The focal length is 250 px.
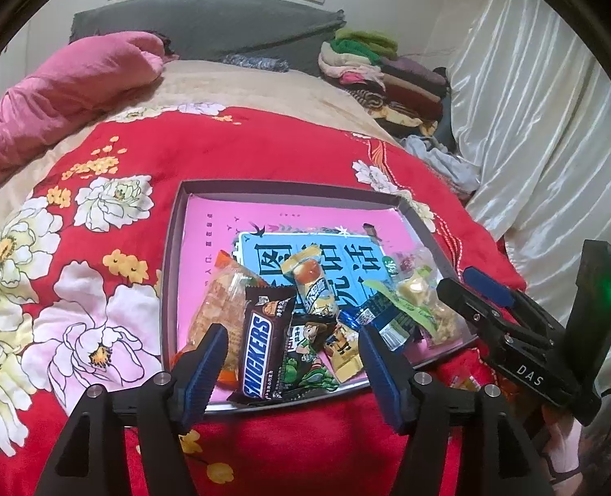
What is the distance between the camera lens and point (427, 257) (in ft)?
0.857

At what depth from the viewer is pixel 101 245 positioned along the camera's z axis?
0.168 metres

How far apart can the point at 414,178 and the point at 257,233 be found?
0.412 m

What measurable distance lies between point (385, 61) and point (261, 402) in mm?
1933

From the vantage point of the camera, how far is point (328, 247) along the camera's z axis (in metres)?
0.274

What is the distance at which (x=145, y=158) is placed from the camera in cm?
29.3

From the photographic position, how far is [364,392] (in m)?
0.165

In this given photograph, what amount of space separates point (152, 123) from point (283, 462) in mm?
535

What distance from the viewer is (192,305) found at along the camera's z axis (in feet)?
0.604

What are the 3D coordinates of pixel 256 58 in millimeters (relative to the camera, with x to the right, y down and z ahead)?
(-312, -1291, 1314)

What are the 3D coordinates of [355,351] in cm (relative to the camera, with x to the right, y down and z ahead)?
(3.9, 7.9, 17.7)

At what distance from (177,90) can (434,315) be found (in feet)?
2.907

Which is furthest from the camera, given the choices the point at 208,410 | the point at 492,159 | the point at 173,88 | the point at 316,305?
the point at 492,159

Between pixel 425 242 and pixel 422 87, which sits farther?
pixel 422 87

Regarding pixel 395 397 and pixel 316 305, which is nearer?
pixel 395 397

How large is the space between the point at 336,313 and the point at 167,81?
103.6cm

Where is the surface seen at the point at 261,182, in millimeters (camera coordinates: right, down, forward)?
(-50, -76, 280)

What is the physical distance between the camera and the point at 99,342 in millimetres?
141

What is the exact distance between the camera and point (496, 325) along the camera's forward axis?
0.385 feet

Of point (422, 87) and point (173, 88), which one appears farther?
point (422, 87)

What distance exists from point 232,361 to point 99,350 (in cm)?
11.6

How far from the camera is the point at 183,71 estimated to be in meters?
0.898

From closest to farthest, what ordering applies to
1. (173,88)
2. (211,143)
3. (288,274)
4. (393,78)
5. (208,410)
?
1. (208,410)
2. (288,274)
3. (211,143)
4. (173,88)
5. (393,78)
